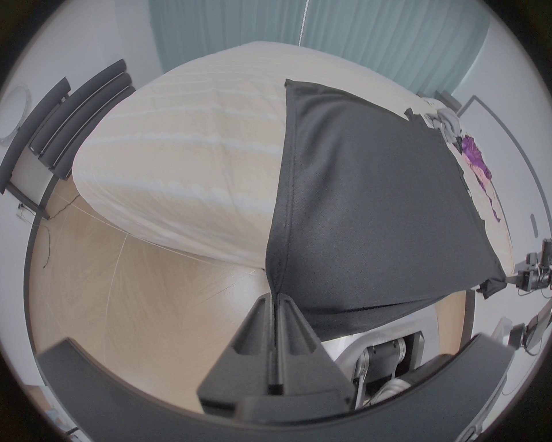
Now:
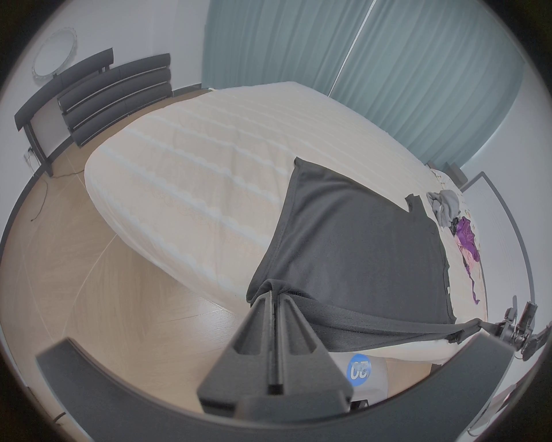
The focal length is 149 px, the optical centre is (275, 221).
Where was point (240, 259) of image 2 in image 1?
[254, 171]
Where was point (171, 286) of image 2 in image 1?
[192, 267]
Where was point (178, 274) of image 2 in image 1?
[190, 225]
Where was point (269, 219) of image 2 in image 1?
[274, 132]
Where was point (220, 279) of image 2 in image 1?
[235, 199]
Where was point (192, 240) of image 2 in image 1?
[194, 169]
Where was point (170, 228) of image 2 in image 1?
[168, 167]
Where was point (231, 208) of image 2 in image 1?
[229, 131]
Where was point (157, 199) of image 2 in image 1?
[149, 149]
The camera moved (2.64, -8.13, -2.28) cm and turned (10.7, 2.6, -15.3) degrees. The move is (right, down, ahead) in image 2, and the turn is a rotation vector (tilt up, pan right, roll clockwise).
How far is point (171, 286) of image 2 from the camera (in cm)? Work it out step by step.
Same point in image 1: (192, 267)
Lens distortion: too large to triangulate
Estimated depth ≈ 47.5 cm
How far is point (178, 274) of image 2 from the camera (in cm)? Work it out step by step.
Same point in image 1: (190, 225)
Lens distortion: too large to triangulate
Estimated depth ≈ 21.5 cm
